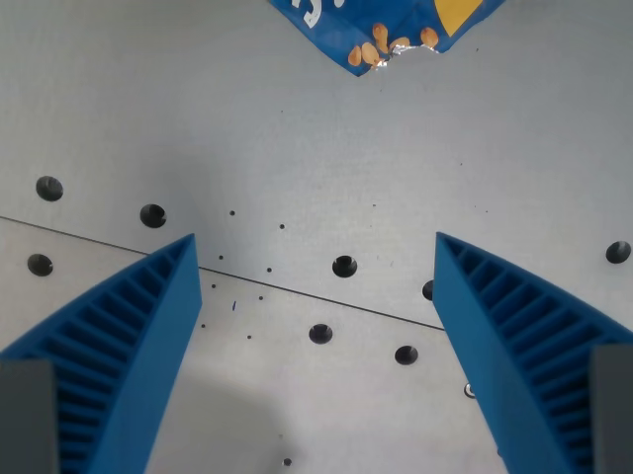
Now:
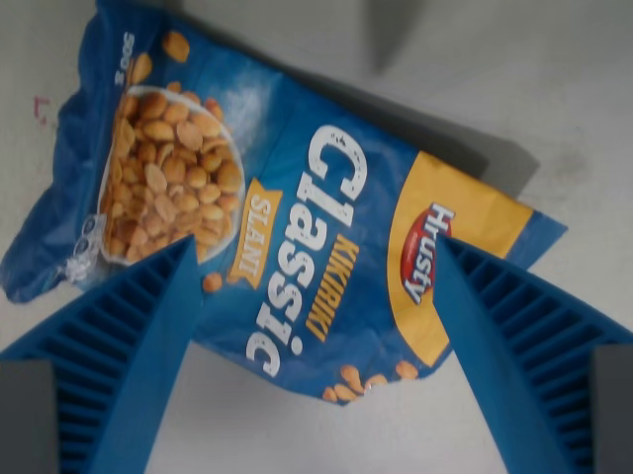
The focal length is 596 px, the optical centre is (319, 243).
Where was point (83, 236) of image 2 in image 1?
out of view
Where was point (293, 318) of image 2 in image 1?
out of view
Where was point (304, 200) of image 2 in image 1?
out of view
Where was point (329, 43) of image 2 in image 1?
out of view
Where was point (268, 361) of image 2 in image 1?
[309, 11]
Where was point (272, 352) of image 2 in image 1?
[316, 4]
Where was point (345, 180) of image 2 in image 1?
out of view
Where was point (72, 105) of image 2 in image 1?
out of view
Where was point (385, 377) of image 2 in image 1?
[409, 42]
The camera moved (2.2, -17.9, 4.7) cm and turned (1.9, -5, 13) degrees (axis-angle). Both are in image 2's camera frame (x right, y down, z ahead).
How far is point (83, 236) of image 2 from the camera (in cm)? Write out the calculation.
In image 1: out of view, so can't triangulate
Depth ≈ 25.2 cm
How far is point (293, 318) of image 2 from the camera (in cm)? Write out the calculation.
In image 1: out of view, so can't triangulate
Depth ≈ 29.4 cm
